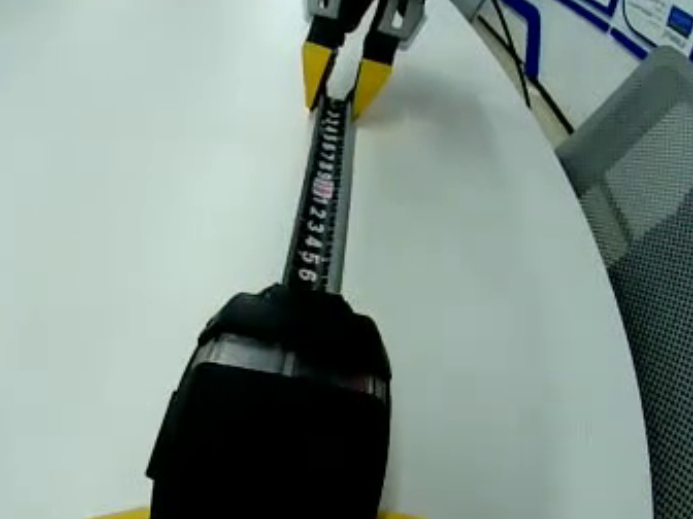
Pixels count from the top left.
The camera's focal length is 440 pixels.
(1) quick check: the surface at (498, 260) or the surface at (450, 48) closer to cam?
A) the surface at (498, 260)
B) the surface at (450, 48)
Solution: A
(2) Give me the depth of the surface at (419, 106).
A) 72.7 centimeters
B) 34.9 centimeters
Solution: B
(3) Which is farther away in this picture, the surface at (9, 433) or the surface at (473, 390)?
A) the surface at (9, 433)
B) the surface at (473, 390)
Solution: B
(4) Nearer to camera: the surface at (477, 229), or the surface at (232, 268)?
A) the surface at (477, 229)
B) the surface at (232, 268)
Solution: B
